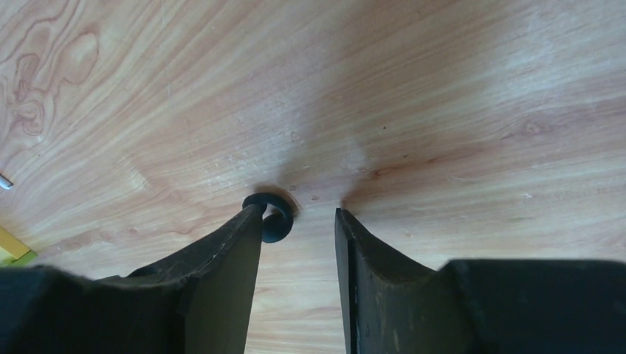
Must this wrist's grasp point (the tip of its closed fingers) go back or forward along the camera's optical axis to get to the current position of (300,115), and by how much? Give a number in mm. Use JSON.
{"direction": "back", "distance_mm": 24}

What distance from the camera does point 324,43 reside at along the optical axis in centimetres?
10.5

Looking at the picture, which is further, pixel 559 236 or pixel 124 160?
pixel 124 160

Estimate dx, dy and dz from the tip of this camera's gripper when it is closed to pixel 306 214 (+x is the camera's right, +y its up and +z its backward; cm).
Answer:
(0.4, -0.2, -1.0)

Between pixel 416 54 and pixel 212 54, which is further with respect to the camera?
pixel 212 54

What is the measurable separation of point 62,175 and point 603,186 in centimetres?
30.9

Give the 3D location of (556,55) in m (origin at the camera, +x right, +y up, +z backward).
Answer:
(0.066, 0.032, -0.084)

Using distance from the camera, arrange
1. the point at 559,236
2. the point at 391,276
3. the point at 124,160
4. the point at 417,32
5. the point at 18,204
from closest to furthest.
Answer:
the point at 391,276
the point at 417,32
the point at 559,236
the point at 124,160
the point at 18,204

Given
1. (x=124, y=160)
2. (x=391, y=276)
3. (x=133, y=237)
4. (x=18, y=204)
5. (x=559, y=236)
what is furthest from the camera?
(x=18, y=204)

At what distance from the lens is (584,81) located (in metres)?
0.085

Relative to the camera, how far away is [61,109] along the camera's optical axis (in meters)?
0.184

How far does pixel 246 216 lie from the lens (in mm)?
128

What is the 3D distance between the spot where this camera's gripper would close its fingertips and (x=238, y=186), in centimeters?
3.8

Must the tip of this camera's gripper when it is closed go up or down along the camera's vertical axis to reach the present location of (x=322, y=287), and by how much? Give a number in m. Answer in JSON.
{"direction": "down", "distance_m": 0.050}

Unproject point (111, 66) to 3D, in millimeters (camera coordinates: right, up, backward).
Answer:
(-94, 51, -148)

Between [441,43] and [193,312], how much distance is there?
0.095 m

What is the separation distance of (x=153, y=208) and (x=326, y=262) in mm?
123

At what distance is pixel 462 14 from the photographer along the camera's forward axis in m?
0.086

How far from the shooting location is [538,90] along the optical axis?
0.090 metres

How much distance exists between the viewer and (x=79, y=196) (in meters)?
0.245

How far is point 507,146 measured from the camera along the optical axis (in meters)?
0.103

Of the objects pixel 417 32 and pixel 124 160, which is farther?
pixel 124 160

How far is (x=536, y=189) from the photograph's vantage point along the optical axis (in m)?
0.108

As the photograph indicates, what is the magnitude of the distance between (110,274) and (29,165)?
140 millimetres

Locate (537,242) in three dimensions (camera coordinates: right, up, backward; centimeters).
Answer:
(8.7, -2.6, -12.0)

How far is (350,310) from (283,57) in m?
0.087

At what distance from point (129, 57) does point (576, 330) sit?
6.60 inches
